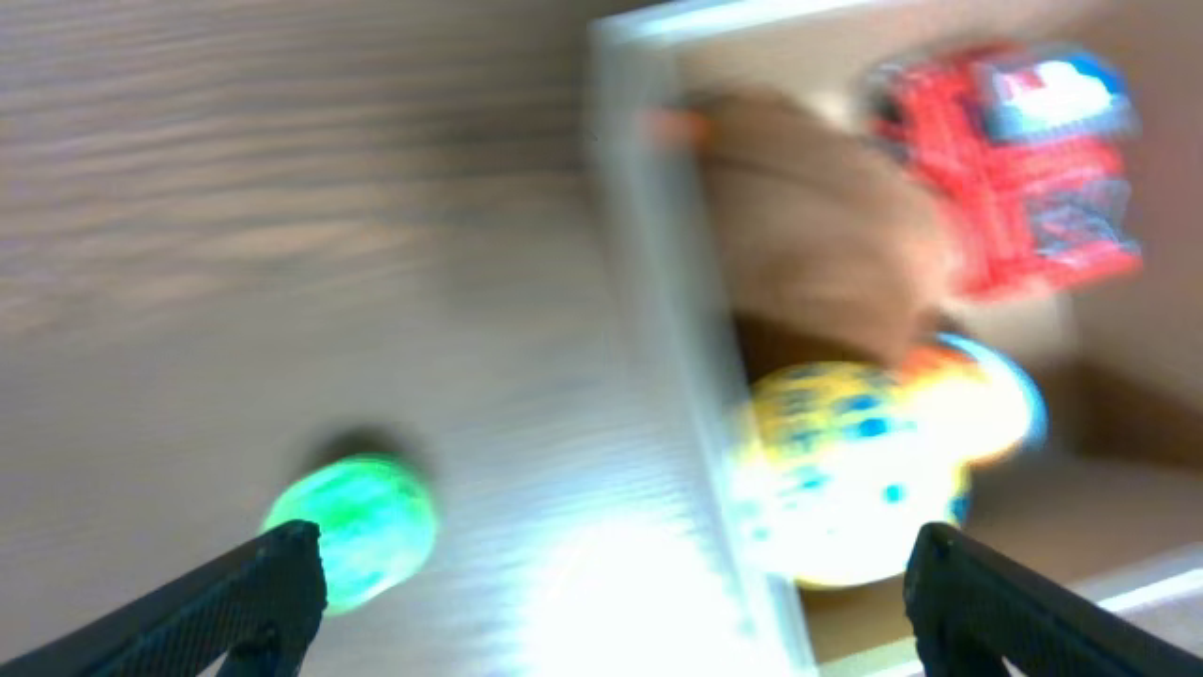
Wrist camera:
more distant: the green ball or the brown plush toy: the green ball
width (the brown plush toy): 6.7 centimetres
